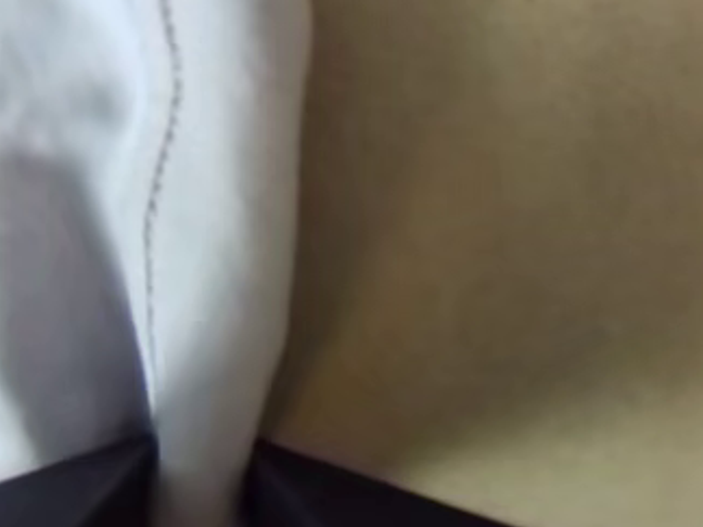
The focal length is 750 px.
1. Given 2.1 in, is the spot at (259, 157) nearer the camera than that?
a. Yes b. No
b.
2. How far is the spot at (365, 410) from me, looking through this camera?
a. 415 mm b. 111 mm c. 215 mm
b.
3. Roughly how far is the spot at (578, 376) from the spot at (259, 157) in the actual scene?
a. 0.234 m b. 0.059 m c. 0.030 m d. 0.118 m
b.
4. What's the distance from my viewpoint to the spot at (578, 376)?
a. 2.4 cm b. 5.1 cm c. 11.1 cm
c.
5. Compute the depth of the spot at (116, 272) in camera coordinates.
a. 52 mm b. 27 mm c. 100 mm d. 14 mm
c.
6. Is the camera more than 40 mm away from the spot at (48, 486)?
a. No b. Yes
b.
